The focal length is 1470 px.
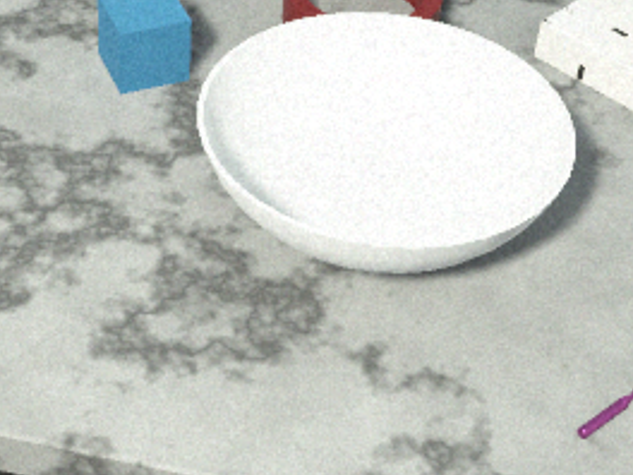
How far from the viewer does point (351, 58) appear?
844mm

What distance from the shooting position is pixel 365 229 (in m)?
0.788

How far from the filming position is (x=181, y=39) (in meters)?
0.853

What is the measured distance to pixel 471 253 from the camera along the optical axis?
0.720 meters

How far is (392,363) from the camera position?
0.726m

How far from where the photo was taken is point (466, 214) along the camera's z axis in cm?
80.0

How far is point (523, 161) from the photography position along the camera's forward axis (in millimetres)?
801
